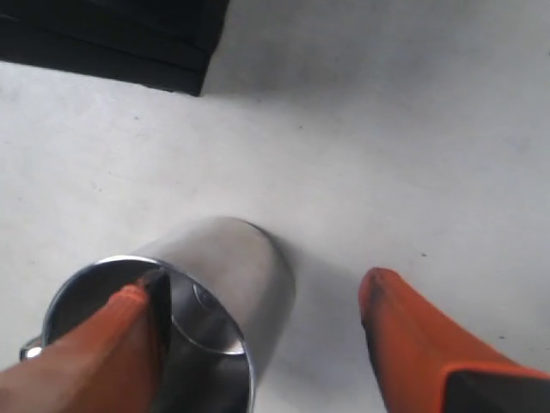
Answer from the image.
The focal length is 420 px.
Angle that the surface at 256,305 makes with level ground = 87°
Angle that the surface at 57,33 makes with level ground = 89°
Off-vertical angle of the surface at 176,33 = 2°
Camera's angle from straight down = 18°
